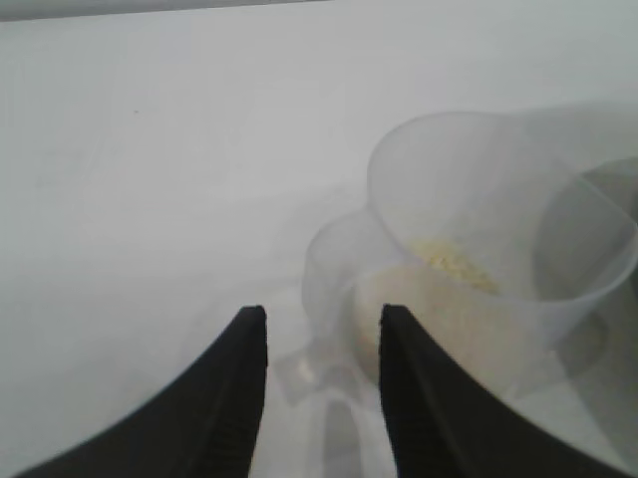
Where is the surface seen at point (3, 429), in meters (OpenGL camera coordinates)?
(-0.103, -0.065, -0.166)

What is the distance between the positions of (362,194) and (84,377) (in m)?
0.142

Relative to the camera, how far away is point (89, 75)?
0.296 m

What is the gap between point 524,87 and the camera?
1.078ft

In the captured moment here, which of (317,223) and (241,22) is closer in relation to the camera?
(317,223)

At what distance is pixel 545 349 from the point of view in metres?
0.200

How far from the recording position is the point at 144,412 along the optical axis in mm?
77

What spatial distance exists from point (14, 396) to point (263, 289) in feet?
0.302

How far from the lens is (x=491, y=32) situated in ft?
1.231

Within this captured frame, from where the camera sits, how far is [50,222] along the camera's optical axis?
22.3cm

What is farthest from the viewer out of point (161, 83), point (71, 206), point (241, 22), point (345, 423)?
point (241, 22)

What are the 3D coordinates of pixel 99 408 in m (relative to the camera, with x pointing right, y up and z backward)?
(-0.075, -0.061, -0.173)

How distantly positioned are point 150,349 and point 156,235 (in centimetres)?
5.4

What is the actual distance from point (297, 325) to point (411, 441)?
110 mm

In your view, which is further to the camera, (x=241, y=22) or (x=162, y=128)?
(x=241, y=22)

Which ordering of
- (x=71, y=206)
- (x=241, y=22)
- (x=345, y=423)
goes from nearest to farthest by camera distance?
(x=345, y=423)
(x=71, y=206)
(x=241, y=22)

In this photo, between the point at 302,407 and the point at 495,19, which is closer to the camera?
the point at 302,407

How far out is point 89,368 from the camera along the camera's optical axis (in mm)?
182

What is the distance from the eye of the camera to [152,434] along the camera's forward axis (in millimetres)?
70

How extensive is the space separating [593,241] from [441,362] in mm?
182

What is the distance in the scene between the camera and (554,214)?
253 millimetres

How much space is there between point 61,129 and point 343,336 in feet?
0.588

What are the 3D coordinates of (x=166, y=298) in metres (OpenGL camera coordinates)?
(-0.062, -0.029, -0.203)
